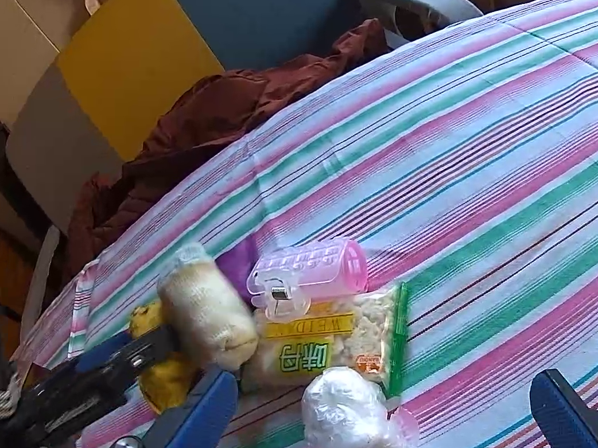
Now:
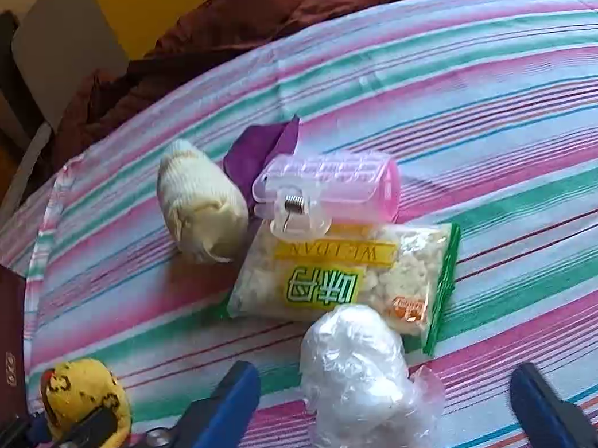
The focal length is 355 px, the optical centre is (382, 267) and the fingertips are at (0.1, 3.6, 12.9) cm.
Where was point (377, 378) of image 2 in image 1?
[356, 421]
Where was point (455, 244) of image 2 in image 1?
[405, 303]
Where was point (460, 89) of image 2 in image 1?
[409, 155]
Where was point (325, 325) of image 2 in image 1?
[315, 386]
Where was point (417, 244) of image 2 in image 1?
[370, 309]
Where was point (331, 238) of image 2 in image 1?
[306, 317]
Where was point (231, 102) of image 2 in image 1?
[220, 201]
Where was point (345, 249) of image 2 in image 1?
[316, 324]
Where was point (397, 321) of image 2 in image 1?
[365, 374]
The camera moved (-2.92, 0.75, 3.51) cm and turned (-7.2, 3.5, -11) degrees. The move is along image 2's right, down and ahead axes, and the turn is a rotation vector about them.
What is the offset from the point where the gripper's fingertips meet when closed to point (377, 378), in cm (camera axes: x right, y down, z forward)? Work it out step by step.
Same point in image 1: (356, 421)
Lens distortion: small
Without the rotation = (356, 421) rotated by (7.2, -3.5, 11) degrees = (312, 362)
Shift in x = 312 − 377 = -65 px
Pixels from centre = 312 − 382 = -70 px
Depth = (focal length × move right − pixels from centre × move ahead) / shift = (355 × (-2.92) − (-70) × 3.51) / (-65) = (-1036.6 − (-245.7)) / (-65) = -790.9 / (-65) = 12.2 cm
Right of the camera = (x − centre x) × depth / focal length = (377 − 382) × 12.2 / 355 = -0.2 cm
Down from the camera = (y − centre y) × depth / focal length = (378 − 267) × 12.2 / 355 = 3.8 cm
From the fingertips = (right, down, depth) − fingertips = (-0.2, 3.8, 12.2) − (0.1, 3.6, 12.9) = (-0.3, 0.2, -0.7) cm
Between the fingers? yes
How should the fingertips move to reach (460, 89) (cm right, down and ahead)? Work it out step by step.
Same point in image 1: (409, 155)
Lens distortion: too large to triangulate
Depth ≈ 21.6 cm
Right of the camera ≈ 5.3 cm
Down from the camera ≈ -12.2 cm
From the fingertips = (right, down, depth) − fingertips = (5.3, -12.2, 21.6) − (0.1, 3.6, 12.9) = (5.2, -15.8, 8.7) cm
Between the fingers? no
